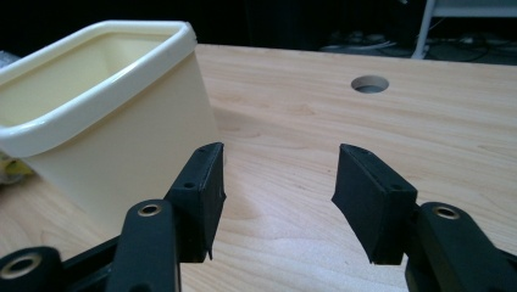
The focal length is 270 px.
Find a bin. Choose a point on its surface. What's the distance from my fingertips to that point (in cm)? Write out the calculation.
Where the fingertips would meet: at (279, 161), depth ~ 11.2 cm
Bin: at (106, 114), depth ~ 16.9 cm
Ahead = object depth - fingertip depth = 16.9 - 11.2 = 5.7 cm
Right of the fingertips ~ -10.6 cm
Down from the fingertips ~ -2.6 cm
Distance = sqrt(ahead**2 + right**2 + down**2) = sqrt(5.7**2 + (-10.6)**2 + (-2.6)**2) = 12.3 cm
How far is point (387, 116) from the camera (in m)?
0.317
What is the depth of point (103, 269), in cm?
6.3
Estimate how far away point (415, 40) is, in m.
1.673
